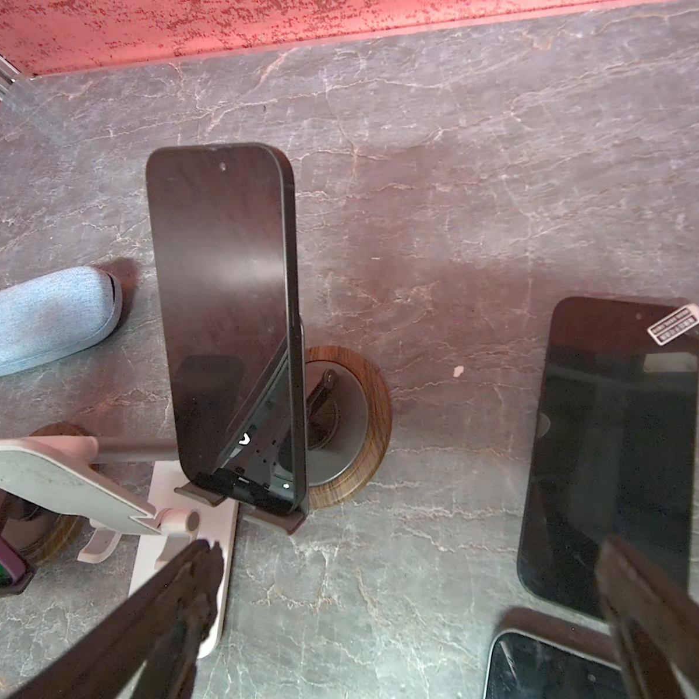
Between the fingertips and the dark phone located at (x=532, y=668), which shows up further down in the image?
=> the dark phone located at (x=532, y=668)
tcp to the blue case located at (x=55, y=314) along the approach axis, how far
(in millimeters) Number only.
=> 223
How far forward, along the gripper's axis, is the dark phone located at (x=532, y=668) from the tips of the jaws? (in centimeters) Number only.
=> 3
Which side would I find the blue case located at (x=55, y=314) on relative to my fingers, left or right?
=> left
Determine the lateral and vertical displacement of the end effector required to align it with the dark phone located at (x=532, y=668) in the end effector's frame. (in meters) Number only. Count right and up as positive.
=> (0.06, -0.11)
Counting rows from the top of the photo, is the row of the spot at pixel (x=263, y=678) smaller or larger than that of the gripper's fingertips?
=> larger
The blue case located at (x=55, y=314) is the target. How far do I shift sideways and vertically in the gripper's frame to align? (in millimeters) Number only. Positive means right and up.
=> (-265, -34)
